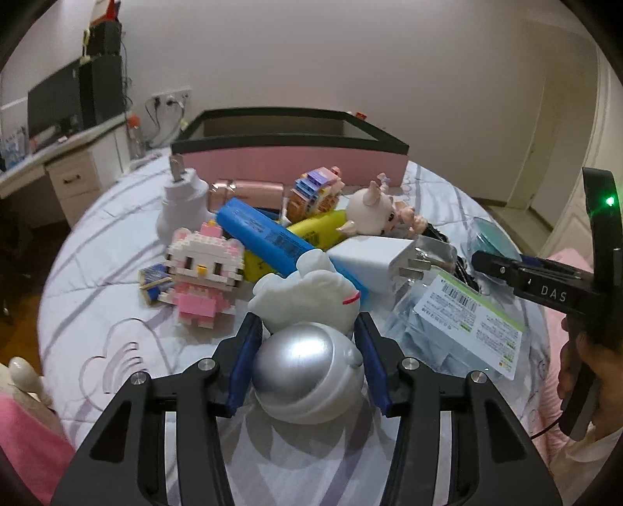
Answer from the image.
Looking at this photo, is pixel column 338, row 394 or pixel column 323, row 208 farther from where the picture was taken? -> pixel column 323, row 208
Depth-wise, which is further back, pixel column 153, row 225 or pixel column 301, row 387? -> pixel column 153, row 225
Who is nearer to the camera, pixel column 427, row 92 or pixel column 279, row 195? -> pixel column 279, row 195
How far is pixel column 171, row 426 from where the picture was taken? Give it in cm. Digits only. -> 7.5
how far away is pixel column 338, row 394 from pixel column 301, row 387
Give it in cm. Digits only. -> 1.4
